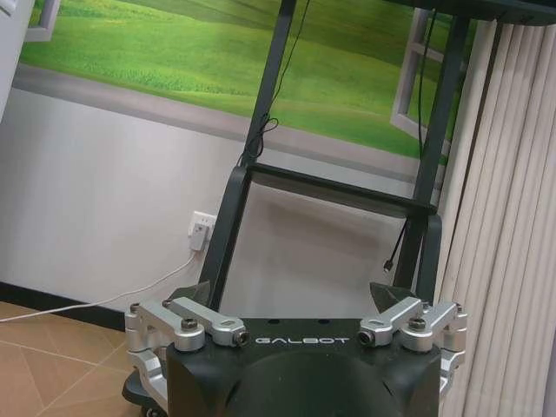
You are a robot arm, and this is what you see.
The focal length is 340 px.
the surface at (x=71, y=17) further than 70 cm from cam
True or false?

true

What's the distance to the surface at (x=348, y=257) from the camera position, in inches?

43.1 in

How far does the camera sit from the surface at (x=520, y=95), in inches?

38.7 in

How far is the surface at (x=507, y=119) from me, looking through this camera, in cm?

98.0 cm

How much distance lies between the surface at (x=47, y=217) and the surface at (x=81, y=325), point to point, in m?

0.363 m

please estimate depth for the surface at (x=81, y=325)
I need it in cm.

104.7 cm

